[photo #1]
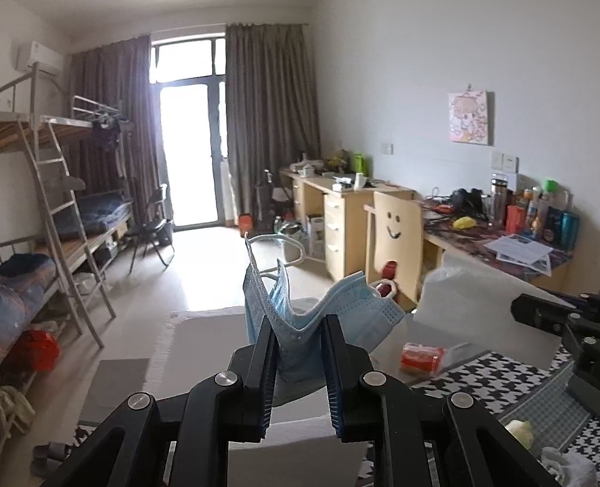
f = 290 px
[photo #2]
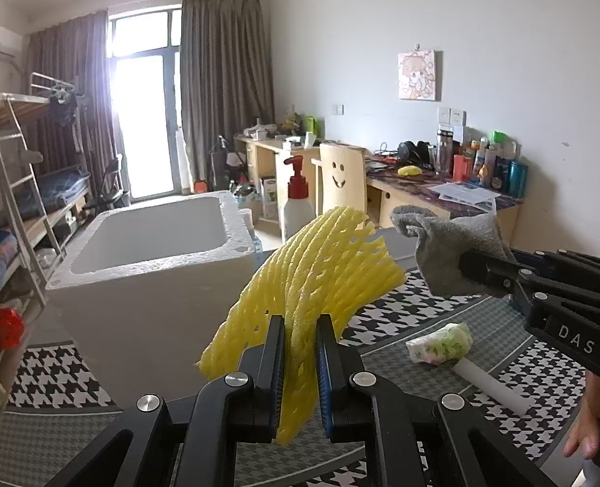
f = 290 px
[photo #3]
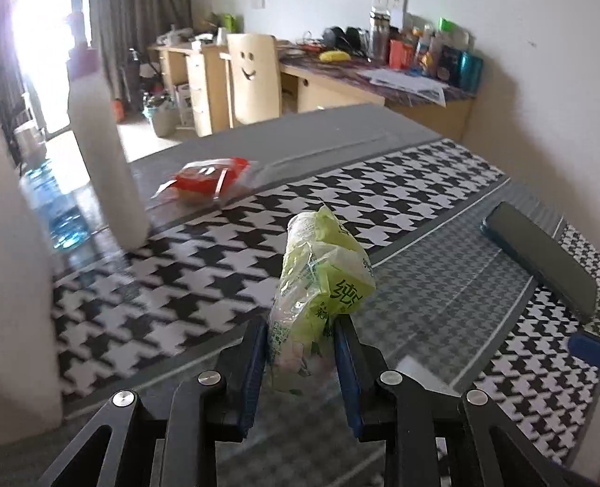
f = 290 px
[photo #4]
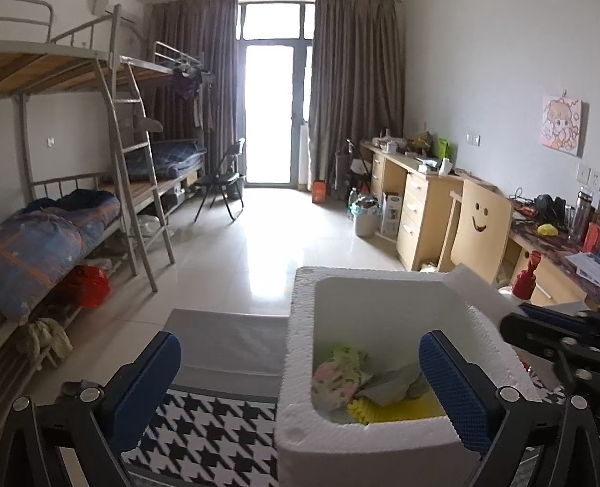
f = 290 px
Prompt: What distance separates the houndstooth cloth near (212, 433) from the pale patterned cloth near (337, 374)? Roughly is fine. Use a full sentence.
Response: The actual distance between the houndstooth cloth near (212, 433) and the pale patterned cloth near (337, 374) is close to 15 centimeters.

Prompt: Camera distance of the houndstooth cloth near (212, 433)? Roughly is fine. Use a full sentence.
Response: The range from the camera to the houndstooth cloth near (212, 433) is 25 centimeters.

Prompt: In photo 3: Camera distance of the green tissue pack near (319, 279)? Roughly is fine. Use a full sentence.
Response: The depth of the green tissue pack near (319, 279) is 11 centimeters.

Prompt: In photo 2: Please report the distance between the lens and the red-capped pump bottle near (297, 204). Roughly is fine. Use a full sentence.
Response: The z-distance from the camera to the red-capped pump bottle near (297, 204) is 36 centimeters.

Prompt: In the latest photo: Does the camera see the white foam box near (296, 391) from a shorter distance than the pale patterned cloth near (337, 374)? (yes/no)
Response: yes

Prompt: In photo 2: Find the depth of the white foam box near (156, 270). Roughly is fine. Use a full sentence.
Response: Seen from the camera, the white foam box near (156, 270) lies at a depth of 18 centimeters.

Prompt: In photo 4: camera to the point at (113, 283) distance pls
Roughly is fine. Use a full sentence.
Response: The depth at the point at (113, 283) is 167 centimeters.

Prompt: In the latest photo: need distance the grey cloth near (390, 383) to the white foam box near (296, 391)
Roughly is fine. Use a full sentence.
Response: The real-world distance between the grey cloth near (390, 383) and the white foam box near (296, 391) is approximately 12 centimeters.

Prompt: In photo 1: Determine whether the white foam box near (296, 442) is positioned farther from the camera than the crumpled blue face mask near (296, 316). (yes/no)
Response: yes

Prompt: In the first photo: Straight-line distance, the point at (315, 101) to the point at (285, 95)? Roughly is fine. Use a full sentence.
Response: The distance of the point at (315, 101) from the point at (285, 95) is about 41 centimeters.

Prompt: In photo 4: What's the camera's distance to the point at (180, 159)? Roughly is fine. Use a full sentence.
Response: The point at (180, 159) has a depth from the camera of 283 centimeters.

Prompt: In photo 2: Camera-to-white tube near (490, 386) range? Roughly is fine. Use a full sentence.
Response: The range from the camera to the white tube near (490, 386) is 23 centimeters.

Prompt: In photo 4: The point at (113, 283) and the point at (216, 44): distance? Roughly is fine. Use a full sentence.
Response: A straight line from the point at (113, 283) to the point at (216, 44) would be 298 centimeters long.

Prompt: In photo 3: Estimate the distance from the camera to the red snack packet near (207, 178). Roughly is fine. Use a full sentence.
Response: The range from the camera to the red snack packet near (207, 178) is 25 centimeters.

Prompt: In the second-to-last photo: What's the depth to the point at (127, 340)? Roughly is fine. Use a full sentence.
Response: The camera is separated from the point at (127, 340) by 16 centimeters.

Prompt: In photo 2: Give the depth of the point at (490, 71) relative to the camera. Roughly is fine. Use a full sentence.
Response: Seen from the camera, the point at (490, 71) lies at a depth of 93 centimeters.

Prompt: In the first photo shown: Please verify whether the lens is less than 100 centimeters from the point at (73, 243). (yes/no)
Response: no

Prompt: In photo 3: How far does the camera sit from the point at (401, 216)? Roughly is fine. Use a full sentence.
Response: The depth at the point at (401, 216) is 26 centimeters.

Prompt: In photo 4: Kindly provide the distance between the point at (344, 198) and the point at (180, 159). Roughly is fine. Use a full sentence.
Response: The real-world distance between the point at (344, 198) and the point at (180, 159) is approximately 188 centimeters.

